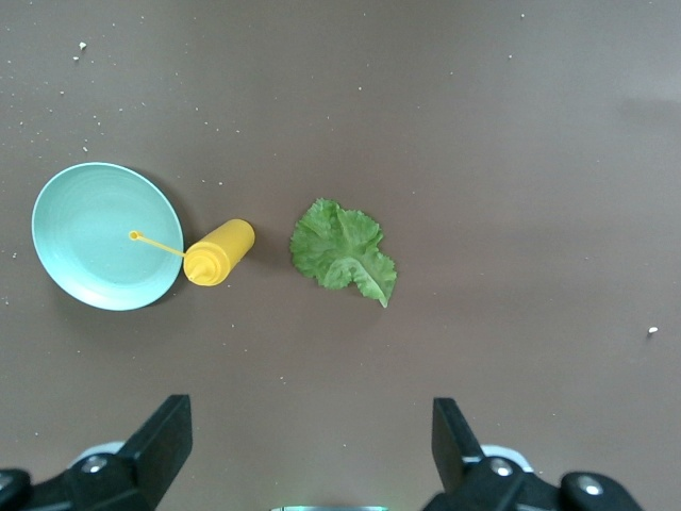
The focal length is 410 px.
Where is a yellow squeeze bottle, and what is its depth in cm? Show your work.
Position in the image: (211, 258)
Endpoints: (204, 237), (233, 266)
Span in pixels = sqrt((233 - 204)**2 + (266 - 237)**2) = 41 px
Actual span ~ 4.3 cm
Distance = focal length * actual span / span in pixels = 410 * 4.3 / 41 = 43.0 cm
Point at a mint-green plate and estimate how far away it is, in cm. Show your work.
Position in the image: (88, 208)
Endpoints: (33, 236), (182, 236)
Span in pixels = 182 - 33 = 149 px
Actual span ~ 19.7 cm
Distance = focal length * actual span / span in pixels = 410 * 19.7 / 149 = 54.2 cm
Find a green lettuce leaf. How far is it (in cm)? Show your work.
Position in the image: (334, 240)
Endpoints: (294, 232), (394, 265)
Span in pixels = sqrt((394 - 294)**2 + (265 - 232)**2) = 105 px
Actual span ~ 14.3 cm
Distance = focal length * actual span / span in pixels = 410 * 14.3 / 105 = 55.8 cm
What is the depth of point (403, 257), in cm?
56.5
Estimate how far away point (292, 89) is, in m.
0.510
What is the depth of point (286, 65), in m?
0.503
